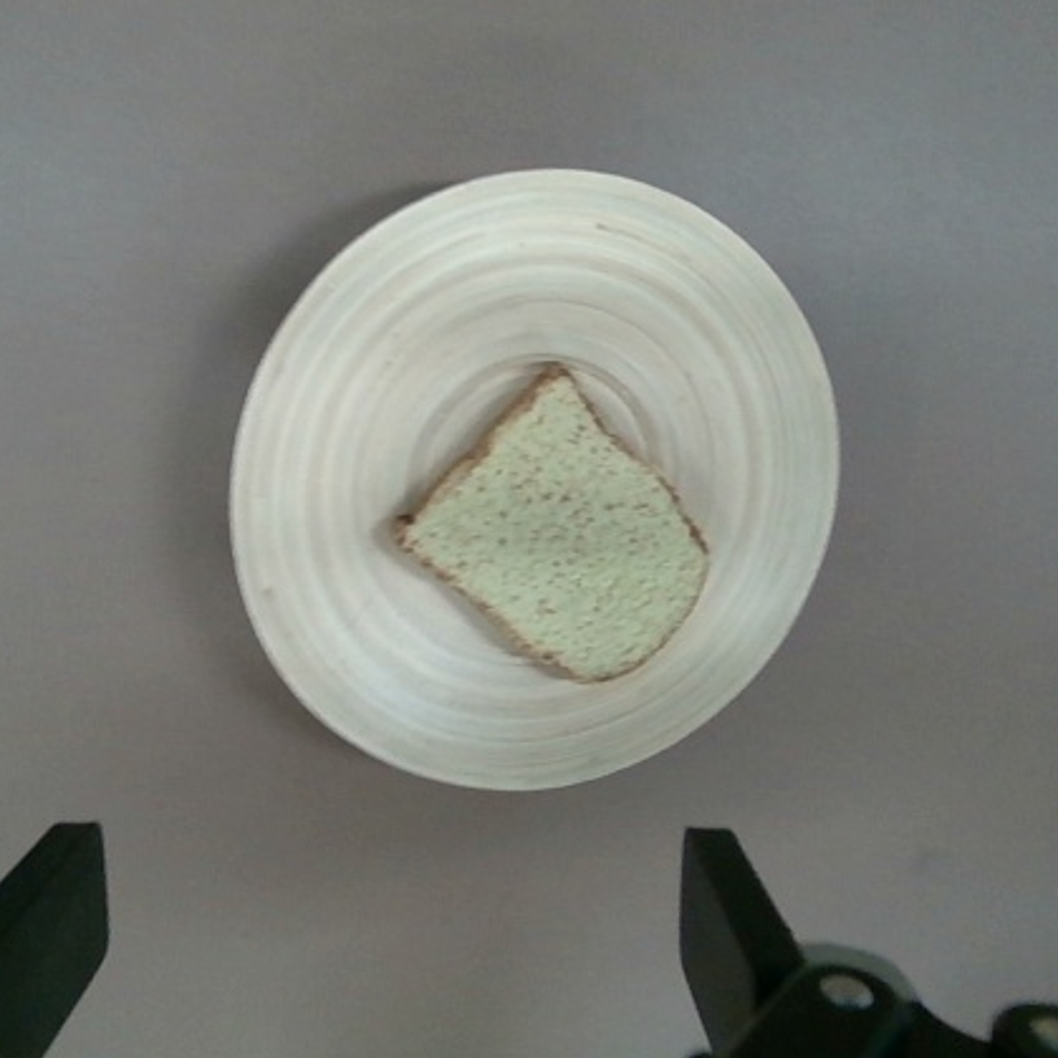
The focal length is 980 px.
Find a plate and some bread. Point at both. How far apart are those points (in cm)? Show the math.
Plate: pixel (506, 276), depth: about 45.6 cm
Bread: pixel (551, 523), depth: about 48.6 cm
Offset in the image plane: about 11.8 cm
Depth offset = 48.6 - 45.6 = 3.0 cm
Distance = sqrt(offset in the image plane^2 + depth offset^2) = sqrt(11.8^2 + 3.0^2) = 12.2 cm
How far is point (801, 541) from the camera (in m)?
0.51
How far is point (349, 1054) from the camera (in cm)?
57.1
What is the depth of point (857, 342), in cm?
53.4
